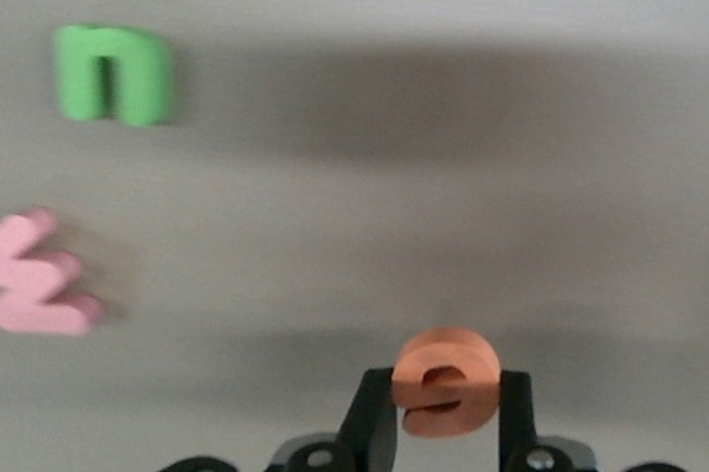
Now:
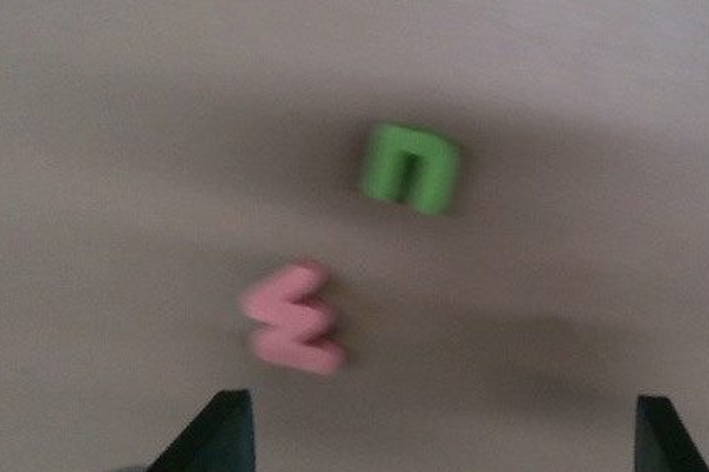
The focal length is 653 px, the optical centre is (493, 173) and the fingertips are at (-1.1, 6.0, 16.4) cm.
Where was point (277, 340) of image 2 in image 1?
[19, 304]
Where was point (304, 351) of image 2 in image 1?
[54, 312]
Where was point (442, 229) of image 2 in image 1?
[172, 143]
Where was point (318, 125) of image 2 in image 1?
out of view
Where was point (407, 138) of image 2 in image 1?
[90, 38]
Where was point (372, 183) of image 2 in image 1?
[67, 100]
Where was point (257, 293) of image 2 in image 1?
out of view
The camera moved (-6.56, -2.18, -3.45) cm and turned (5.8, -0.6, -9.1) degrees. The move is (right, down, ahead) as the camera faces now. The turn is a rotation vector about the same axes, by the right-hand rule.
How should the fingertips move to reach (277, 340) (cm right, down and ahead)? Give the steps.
In image 1: (19, 304)
Lens distortion: small
With the camera's turn undone = (19, 304) rotated by (-5.8, 0.6, 9.1) degrees = (0, 295)
Disparity in x = 0 − 277 = -277 px
Pixels from centre = 0 − 493 = -493 px
Depth = (focal length × move right − pixels from centre × move ahead) / disparity = (653 × (-6.56) − (-493) × (-3.45)) / (-277) = (-4283.68 − 1700.85) / (-277) = -5984.53 / (-277) = 21.6 cm
Right of the camera = (x − centre x) × depth / focal length = (277 − 493) × 21.6 / 653 = -7.1 cm
Down from the camera = (y − centre y) × depth / focal length = (340 − 173) × 21.6 / 653 = 5.5 cm
Offset = (right, down, depth) − fingertips = (-7.1, 5.5, 21.6) − (-1.1, 6.0, 16.4) = (-6.0, -0.5, 5.2) cm
If I closed now, would that point be between the fingertips? no
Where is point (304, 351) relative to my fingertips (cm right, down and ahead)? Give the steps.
In image 1: (54, 312)
Lens distortion: small
With the camera's turn undone = (54, 312) rotated by (-5.8, 0.6, 9.1) degrees = (33, 309)
Disparity in x = 33 − 304 = -271 px
Pixels from centre = 33 − 493 = -460 px
Depth = (focal length × move right − pixels from centre × move ahead) / disparity = (653 × (-6.56) − (-460) × (-3.45)) / (-271) = (-4283.68 − 1587) / (-271) = -5870.68 / (-271) = 21.7 cm
Right of the camera = (x − centre x) × depth / focal length = (304 − 493) × 21.7 / 653 = -6.3 cm
Down from the camera = (y − centre y) × depth / focal length = (351 − 173) × 21.7 / 653 = 5.9 cm
Offset = (right, down, depth) − fingertips = (-6.3, 5.9, 21.7) − (-1.1, 6.0, 16.4) = (-5.2, -0.1, 5.3) cm
If I closed now, would that point be between the fingertips? no
